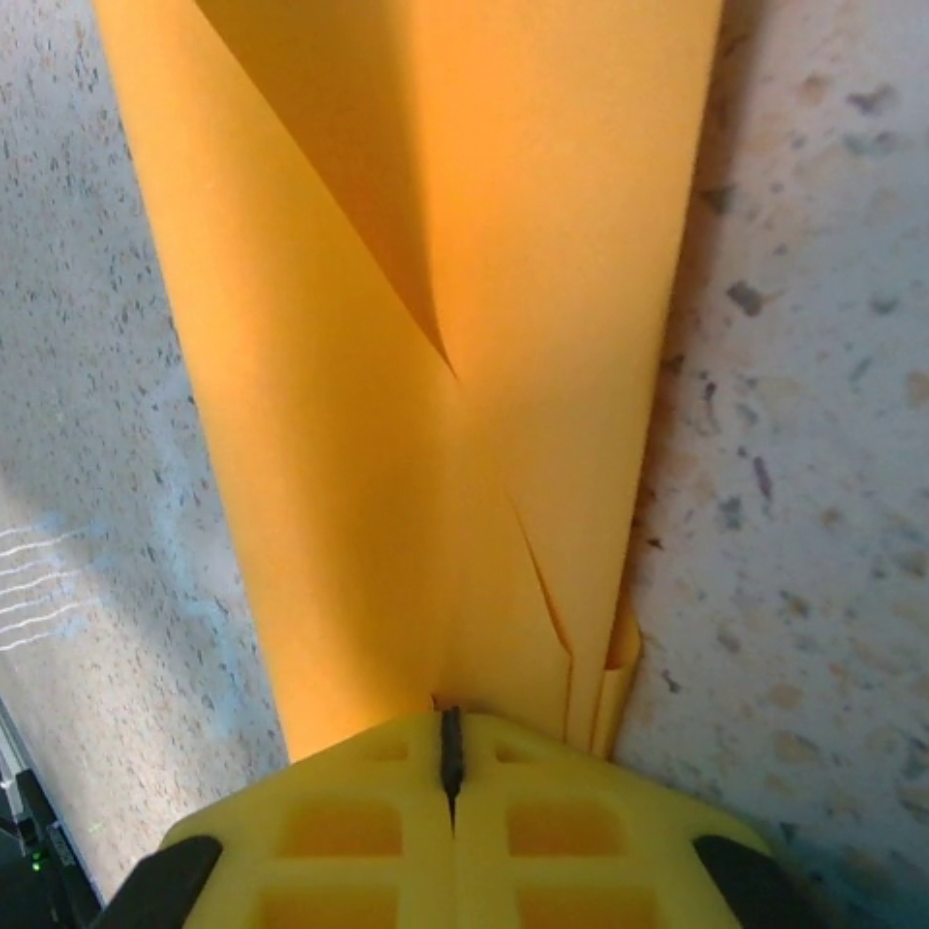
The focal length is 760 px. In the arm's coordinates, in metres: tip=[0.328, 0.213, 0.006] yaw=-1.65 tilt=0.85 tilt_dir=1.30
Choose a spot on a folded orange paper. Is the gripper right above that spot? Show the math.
Folded orange paper: at (405, 347)
Going straight down, the gripper lands at: (476, 742)
Gap right in the image ≈ -0.006 m
Gap up in the image ≈ 0.050 m
Image right, in the arm's axes = (cos(yaw), sin(yaw)) = (cos(-1.65), sin(-1.65)) = (-0.079, -0.997)
Image up, in the arm's axes = (-sin(yaw), cos(yaw)) = (0.997, -0.079)
Move = gap right × image right + gap up × image up = -0.006 × (-0.079, -0.997) + 0.050 × (0.997, -0.079) = (0.050, 0.002) m
Target = tip + move = (0.328, 0.213) + (0.050, 0.002) = (0.378, 0.215) m
Distance to move = √(0.050² + 0.002²) = 0.050 m
Lined up (within 0.02 m)? 0.050 ≥ 0.02, so no
